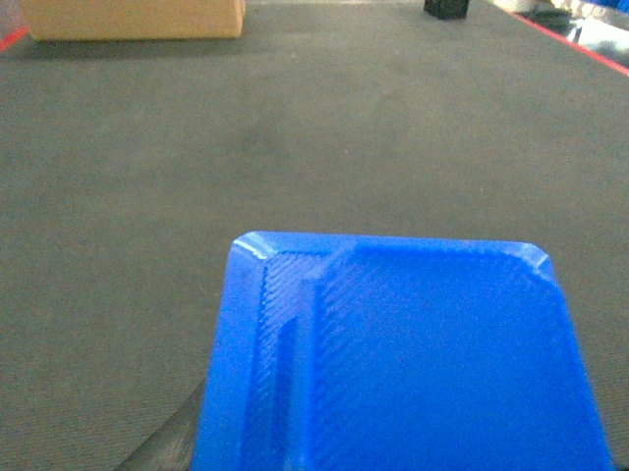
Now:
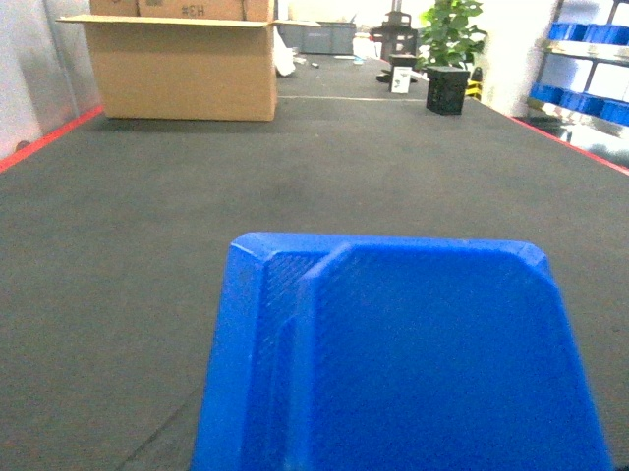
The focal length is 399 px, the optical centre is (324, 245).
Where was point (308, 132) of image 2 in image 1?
[282, 52]
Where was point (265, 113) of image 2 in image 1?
[231, 26]
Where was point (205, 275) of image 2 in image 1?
[153, 271]
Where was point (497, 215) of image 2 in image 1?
[513, 160]
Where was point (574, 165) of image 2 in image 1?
[601, 83]
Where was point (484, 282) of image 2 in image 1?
moved
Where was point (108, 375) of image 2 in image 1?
[21, 439]
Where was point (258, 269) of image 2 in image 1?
moved
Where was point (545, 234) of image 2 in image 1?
[572, 185]
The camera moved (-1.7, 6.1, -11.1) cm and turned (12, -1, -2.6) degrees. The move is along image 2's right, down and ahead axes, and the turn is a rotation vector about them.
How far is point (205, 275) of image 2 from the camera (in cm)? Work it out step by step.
In image 1: (153, 271)
Lens distortion: small
With the camera's turn undone = (153, 271) rotated by (-12, 1, 2.6) degrees = (153, 349)
Shift in y = 349 - 275 = 74 px
Pixels from centre = 349 - 245 = 104 px
Depth = (focal length * move down - pixels from centre * move ahead) / shift = (399 * 6.1 - 104 * (-11.1)) / 74 = (2433.9 - (-1154.4)) / 74 = 3588.3 / 74 = 48.5 cm
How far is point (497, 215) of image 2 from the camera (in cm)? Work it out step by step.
In image 1: (513, 160)
Lens distortion: small
With the camera's turn undone = (513, 160) rotated by (-12, 1, 2.6) degrees = (519, 253)
Shift in y = 253 - 215 = 38 px
Pixels from centre = 253 - 245 = 8 px
Depth = (focal length * move down - pixels from centre * move ahead) / shift = (399 * 6.1 - 8 * (-11.1)) / 38 = (2433.9 - (-88.8)) / 38 = 2522.7 / 38 = 66.4 cm
